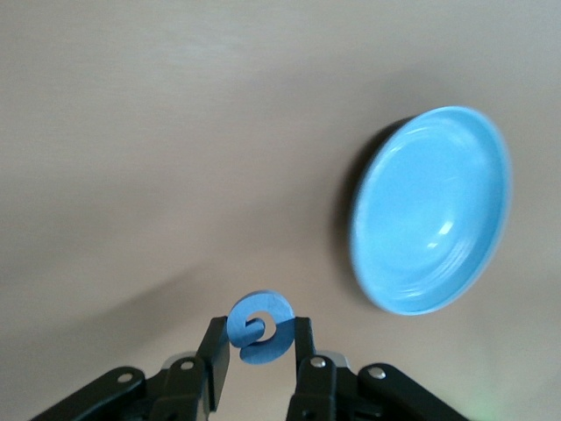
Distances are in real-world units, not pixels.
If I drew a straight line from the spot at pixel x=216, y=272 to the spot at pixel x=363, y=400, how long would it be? 17.1 centimetres
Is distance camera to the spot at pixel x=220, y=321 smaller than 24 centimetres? Yes
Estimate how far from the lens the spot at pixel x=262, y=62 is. 23.7 centimetres
